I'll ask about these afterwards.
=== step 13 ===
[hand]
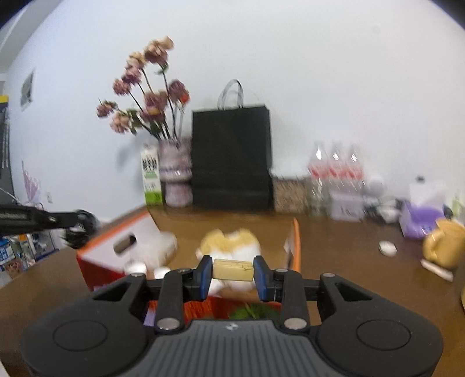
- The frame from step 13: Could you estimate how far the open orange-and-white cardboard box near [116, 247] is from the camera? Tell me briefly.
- Somewhere near 36.2 cm.
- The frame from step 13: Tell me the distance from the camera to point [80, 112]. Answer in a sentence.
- The depth is 91.4 cm.
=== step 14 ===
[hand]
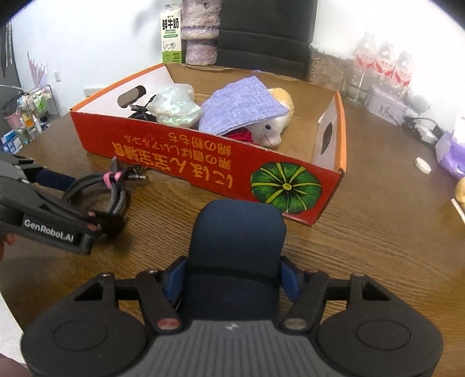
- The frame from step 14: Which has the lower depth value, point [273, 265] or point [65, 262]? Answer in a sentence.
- Point [273, 265] is the nearer one.
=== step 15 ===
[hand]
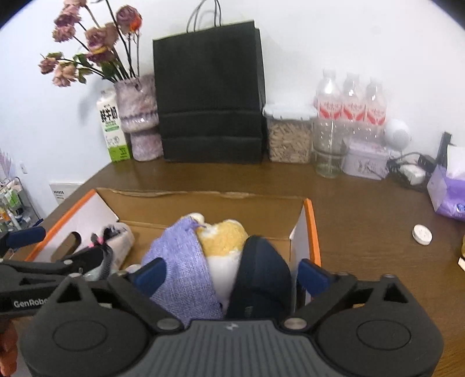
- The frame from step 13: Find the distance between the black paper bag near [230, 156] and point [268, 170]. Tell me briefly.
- Looks like 12.3 cm.
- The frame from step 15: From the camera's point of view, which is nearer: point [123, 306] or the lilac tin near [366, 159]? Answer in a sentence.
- Point [123, 306] is nearer the lens.
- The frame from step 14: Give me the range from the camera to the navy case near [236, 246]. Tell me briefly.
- 12.9 cm or so.
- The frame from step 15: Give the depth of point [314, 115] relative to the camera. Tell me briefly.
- Somewhere near 40.7 cm.
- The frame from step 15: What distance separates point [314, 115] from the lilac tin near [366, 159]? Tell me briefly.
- About 15.1 cm.
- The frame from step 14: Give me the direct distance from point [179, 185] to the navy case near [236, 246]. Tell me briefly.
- Around 12.4 cm, point to point.
